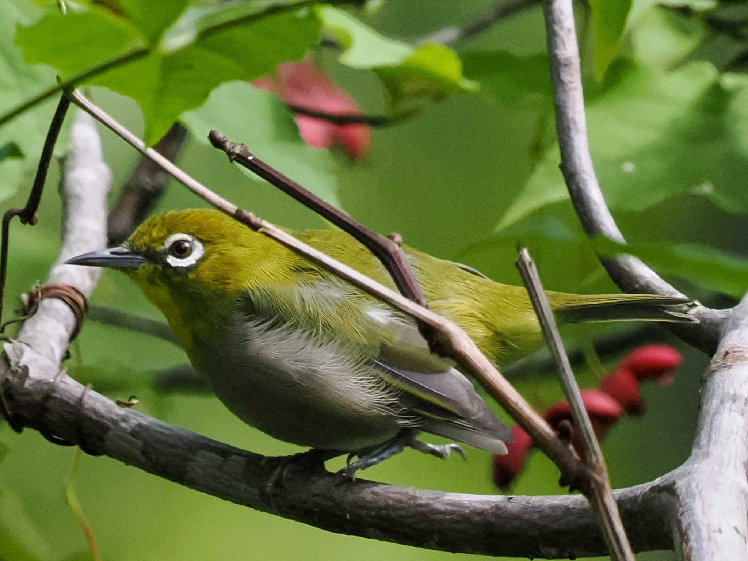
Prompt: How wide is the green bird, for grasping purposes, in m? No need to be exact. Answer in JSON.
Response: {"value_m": 0.04}

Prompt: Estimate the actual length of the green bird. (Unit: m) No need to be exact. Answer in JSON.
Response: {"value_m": 0.11}

